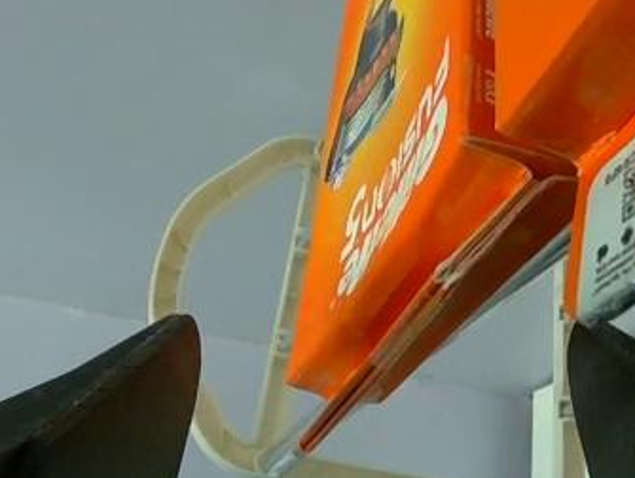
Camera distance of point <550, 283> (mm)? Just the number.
608
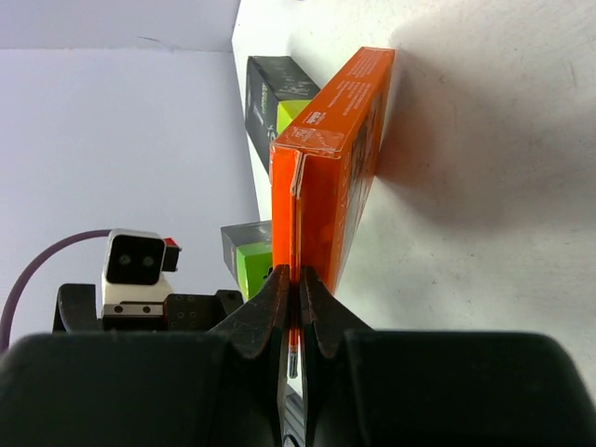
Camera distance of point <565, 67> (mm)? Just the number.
152
